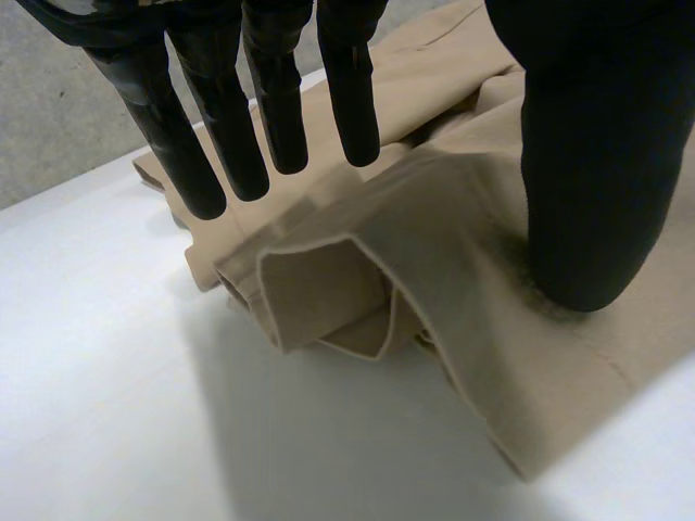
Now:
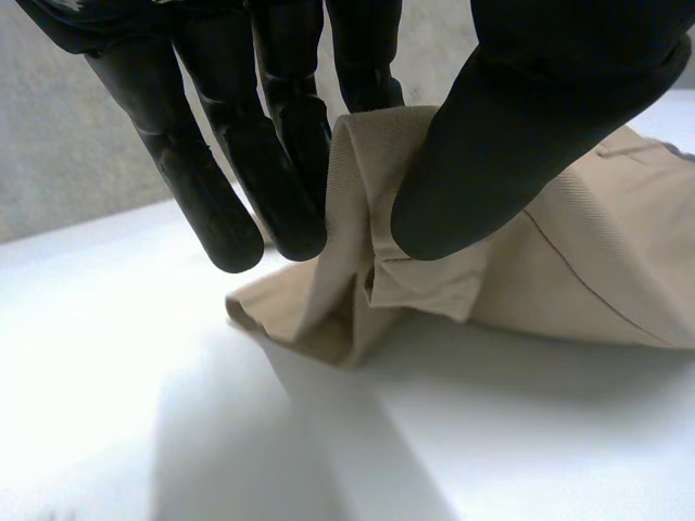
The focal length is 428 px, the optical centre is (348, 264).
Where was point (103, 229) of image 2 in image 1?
[6, 221]
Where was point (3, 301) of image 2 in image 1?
out of view
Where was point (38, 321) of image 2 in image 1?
out of view
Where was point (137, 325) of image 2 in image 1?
[40, 321]
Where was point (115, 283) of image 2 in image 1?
[16, 279]
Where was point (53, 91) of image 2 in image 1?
out of view
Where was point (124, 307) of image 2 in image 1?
[25, 304]
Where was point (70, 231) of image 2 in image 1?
out of view
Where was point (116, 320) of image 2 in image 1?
[15, 321]
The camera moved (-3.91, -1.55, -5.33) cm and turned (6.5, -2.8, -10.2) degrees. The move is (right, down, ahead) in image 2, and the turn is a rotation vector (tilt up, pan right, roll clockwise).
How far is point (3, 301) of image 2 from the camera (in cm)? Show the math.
Same point in image 1: out of view, so can't triangulate
Estimated depth ≈ 45.8 cm
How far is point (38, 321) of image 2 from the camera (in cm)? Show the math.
Same point in image 1: out of view, so can't triangulate
Estimated depth ≈ 41.0 cm
